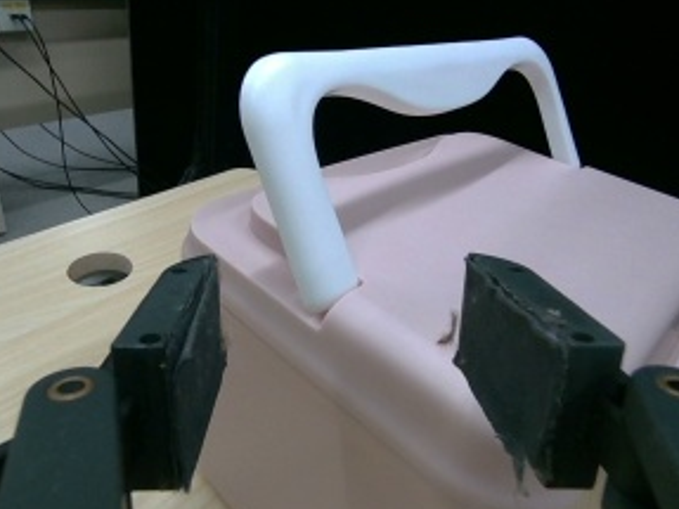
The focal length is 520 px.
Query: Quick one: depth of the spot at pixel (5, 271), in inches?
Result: 14.7 inches, roughly.
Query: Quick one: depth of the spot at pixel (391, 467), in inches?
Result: 5.8 inches, roughly.
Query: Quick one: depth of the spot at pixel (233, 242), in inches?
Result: 7.4 inches, roughly.
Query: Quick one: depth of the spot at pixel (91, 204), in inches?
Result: 64.0 inches, roughly.
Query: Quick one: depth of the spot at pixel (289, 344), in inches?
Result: 6.5 inches, roughly.
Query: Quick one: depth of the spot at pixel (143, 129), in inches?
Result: 53.1 inches, roughly.
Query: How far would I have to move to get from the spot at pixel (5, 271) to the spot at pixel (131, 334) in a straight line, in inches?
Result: Close to 14.9 inches.
